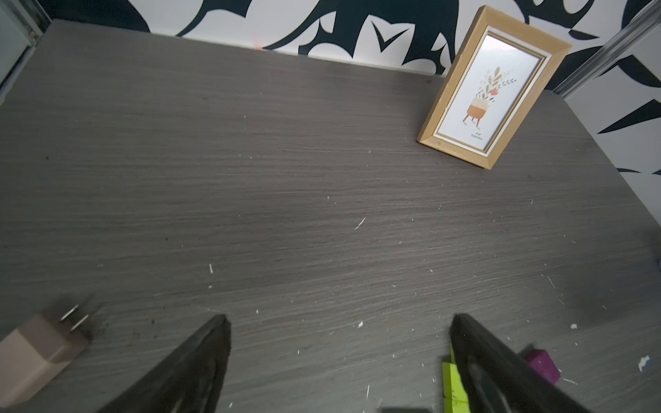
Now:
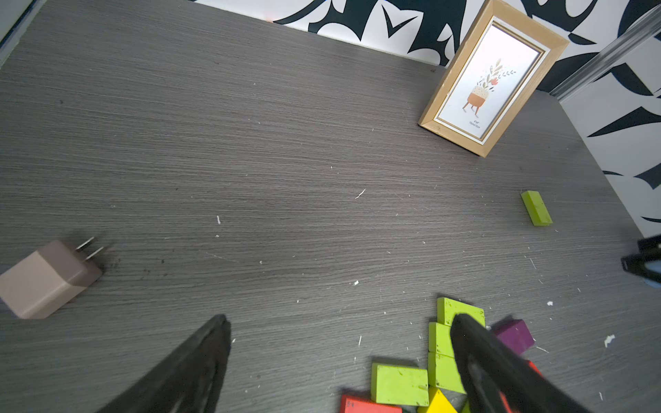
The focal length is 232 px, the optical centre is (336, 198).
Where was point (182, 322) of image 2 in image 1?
hidden
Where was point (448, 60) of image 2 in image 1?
[444, 69]
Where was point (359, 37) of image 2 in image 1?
[351, 54]
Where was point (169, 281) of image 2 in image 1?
[160, 344]
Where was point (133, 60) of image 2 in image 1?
[120, 105]
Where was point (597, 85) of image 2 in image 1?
[604, 79]
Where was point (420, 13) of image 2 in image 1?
[412, 25]
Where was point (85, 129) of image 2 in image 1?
[71, 184]
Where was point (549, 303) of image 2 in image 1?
[573, 325]
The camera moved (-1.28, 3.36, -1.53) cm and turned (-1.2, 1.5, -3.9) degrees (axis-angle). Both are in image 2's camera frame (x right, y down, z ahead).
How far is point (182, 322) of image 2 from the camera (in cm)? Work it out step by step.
Match in image 1: hidden, so can't triangulate
Depth by eye ~ 21.7 cm
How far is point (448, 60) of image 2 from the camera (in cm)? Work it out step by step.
Match in image 1: (444, 69)
Lens distortion: small, but non-square pixels can throw off triangulation
Depth by eye ~ 56.6 cm
